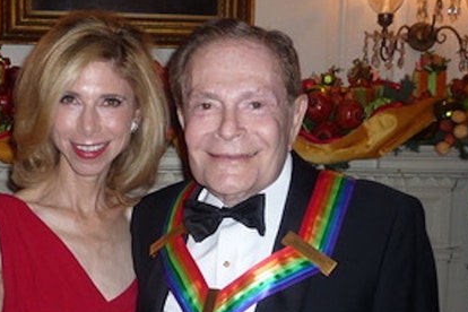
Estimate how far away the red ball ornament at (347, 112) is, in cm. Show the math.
Opposite edges: (333, 114), (365, 114)
Real span ≈ 15.9 cm
Span in pixels = 365 − 333 = 32 px
Focal length ≈ 590 px
Distance from the camera = focal length × real span / span in pixels = 590 × 15.9 / 32 = 293.2 cm
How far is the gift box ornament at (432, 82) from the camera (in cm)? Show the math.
Opposite edges: (414, 83), (446, 83)
Real span ≈ 16.4 cm
Span in pixels = 446 − 414 = 32 px
Distance from the camera = focal length × real span / span in pixels = 590 × 16.4 / 32 = 302.4 cm
